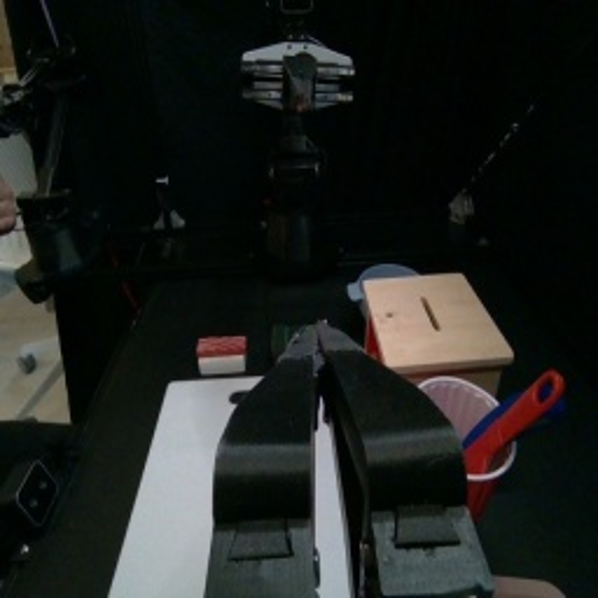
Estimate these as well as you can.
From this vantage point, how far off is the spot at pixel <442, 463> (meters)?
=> 0.072
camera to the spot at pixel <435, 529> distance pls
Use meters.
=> 0.070
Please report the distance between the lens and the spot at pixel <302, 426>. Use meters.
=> 0.080
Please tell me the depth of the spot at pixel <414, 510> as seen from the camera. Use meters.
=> 0.072
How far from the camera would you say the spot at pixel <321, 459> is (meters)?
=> 0.414
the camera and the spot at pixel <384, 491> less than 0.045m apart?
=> no
